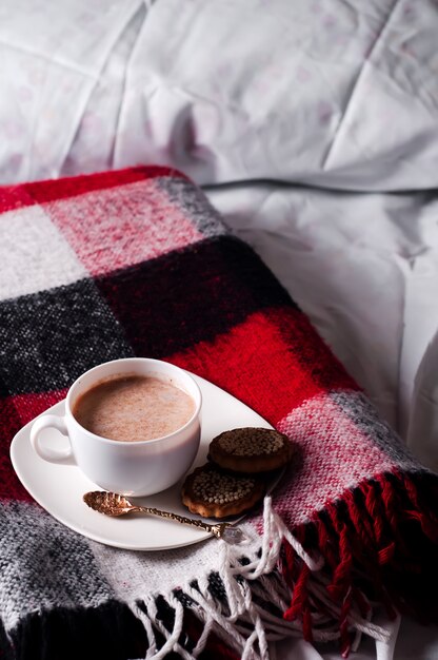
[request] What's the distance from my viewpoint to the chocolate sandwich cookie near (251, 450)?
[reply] 863mm.
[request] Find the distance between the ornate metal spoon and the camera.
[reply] 846mm.
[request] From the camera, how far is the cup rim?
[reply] 847mm.
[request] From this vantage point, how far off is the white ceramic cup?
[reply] 829mm.
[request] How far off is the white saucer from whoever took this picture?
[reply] 842mm.
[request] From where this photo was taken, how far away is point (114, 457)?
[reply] 831mm.
